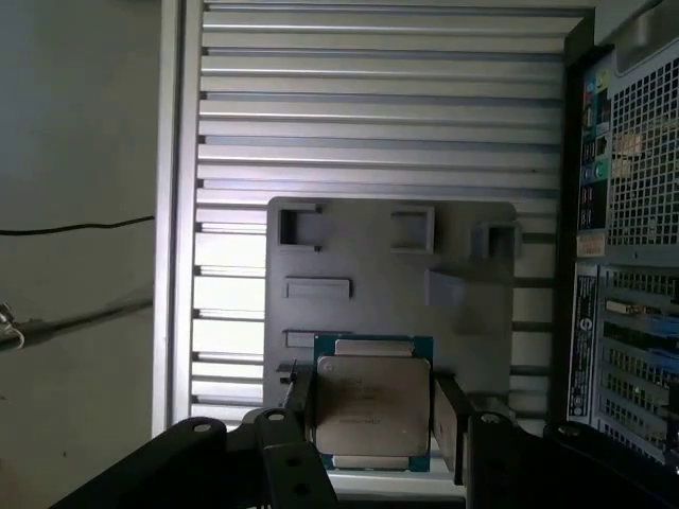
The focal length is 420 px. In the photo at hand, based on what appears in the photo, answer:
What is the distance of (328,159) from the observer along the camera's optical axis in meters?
0.375

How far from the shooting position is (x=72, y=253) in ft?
4.108

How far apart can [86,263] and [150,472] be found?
137.2cm

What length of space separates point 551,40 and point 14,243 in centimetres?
147.9

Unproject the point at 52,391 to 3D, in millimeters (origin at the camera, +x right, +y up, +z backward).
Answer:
(-876, -402, -1261)

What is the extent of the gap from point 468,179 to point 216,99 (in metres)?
0.238

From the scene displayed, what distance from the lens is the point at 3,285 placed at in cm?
125.6

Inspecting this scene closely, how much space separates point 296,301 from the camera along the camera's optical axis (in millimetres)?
369

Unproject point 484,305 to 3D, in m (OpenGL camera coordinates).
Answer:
(0.126, -0.040, -0.366)

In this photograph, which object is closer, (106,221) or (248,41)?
(248,41)

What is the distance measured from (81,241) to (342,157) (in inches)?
46.31

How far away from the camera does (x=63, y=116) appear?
4.104ft

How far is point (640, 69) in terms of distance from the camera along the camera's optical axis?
276 mm

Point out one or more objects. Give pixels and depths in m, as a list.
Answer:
- cpu [370,407]: 0.156 m

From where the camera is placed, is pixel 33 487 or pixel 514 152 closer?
pixel 514 152

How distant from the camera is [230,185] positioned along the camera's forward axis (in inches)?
14.94

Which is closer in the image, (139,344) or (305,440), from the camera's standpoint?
(305,440)

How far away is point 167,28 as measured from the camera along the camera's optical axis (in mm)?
378
